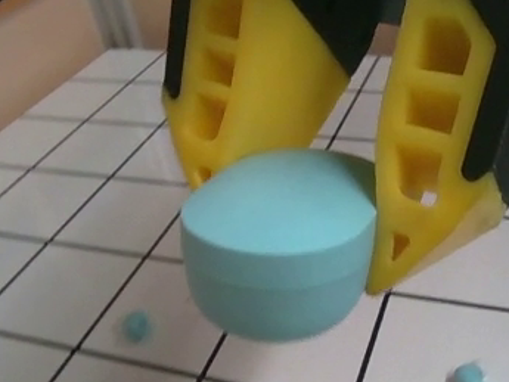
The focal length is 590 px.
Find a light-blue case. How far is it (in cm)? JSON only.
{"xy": [279, 244], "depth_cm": 10.8}
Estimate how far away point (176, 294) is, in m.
0.44
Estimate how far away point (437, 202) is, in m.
0.12
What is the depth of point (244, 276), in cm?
10.9
